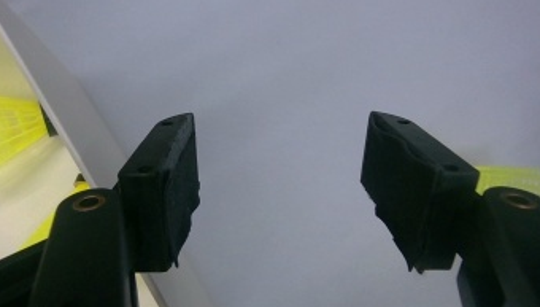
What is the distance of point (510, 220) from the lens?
0.224ft

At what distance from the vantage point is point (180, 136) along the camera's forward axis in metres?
0.095

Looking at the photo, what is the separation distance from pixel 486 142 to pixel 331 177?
0.469 feet

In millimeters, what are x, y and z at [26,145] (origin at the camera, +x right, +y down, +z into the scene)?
(-155, -5, 212)

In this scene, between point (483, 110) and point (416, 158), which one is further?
point (483, 110)

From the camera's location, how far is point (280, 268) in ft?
0.822

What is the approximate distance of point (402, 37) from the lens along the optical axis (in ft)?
0.988

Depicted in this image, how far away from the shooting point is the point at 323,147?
272 mm

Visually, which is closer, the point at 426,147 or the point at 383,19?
the point at 426,147

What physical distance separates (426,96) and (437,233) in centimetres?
24.2

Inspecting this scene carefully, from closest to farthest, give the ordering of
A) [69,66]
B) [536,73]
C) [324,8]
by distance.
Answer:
[69,66] → [324,8] → [536,73]

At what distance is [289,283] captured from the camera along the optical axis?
0.820 feet

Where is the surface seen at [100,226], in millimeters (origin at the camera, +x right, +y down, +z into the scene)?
(-32, 14, 65)

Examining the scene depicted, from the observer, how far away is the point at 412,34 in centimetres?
30.3

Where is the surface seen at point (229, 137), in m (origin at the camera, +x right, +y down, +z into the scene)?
(-0.031, -0.012, 0.260)

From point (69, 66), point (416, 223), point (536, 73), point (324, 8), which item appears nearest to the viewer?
point (416, 223)

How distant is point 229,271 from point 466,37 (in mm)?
286

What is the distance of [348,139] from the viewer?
0.277 m

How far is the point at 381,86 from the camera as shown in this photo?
11.40 inches

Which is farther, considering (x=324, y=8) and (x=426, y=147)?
(x=324, y=8)

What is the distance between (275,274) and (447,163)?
0.632ft

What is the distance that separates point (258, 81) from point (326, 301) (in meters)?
0.173

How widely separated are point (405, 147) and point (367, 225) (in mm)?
191
